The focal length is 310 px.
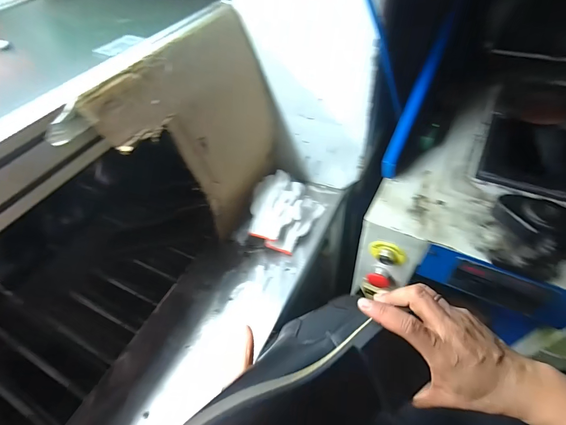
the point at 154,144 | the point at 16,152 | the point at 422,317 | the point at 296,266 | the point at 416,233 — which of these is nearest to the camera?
the point at 422,317

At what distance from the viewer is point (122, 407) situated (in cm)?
50.5

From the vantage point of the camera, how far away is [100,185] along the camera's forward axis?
2.880ft

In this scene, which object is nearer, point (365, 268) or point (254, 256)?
point (365, 268)

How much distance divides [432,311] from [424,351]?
3.8 centimetres

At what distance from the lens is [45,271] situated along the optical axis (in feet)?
2.629

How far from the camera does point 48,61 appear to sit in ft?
2.608

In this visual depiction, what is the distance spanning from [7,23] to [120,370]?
0.803 metres

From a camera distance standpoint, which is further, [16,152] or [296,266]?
[296,266]

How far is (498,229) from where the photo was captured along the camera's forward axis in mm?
449

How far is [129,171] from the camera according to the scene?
0.851 meters

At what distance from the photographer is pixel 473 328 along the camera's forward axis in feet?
0.972

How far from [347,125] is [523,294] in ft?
1.353

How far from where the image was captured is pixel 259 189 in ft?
2.274

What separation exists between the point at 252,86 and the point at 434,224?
427 mm

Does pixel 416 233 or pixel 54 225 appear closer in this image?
pixel 416 233

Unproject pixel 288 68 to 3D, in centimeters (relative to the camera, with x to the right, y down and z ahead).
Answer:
(1.0, -28.7, 60.7)

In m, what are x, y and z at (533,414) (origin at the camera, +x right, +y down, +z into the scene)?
(0.215, 0.174, 0.263)

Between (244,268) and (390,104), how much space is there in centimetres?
43.3

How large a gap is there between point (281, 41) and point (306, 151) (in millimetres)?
241

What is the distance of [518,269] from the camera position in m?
0.401

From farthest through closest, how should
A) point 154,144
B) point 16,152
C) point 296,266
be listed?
point 154,144 > point 296,266 > point 16,152

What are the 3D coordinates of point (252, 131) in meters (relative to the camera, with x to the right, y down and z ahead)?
(-0.065, -0.169, 0.637)
